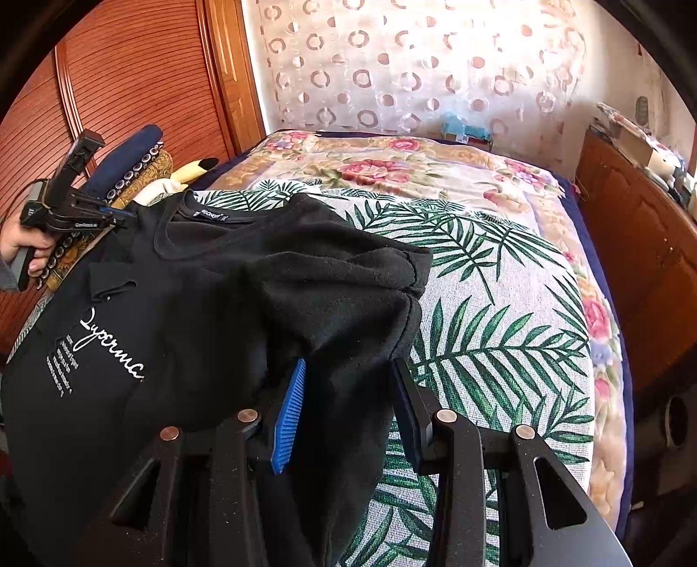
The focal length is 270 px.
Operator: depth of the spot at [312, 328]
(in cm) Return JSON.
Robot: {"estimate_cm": 12}
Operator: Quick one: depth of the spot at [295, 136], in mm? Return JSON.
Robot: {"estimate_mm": 1122}
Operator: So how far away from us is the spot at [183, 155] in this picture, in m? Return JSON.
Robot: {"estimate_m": 0.85}
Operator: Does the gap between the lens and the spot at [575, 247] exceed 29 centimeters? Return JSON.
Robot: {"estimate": true}
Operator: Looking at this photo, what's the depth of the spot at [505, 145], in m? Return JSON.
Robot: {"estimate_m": 1.35}
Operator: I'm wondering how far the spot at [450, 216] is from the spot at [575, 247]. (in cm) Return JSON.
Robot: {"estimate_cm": 66}
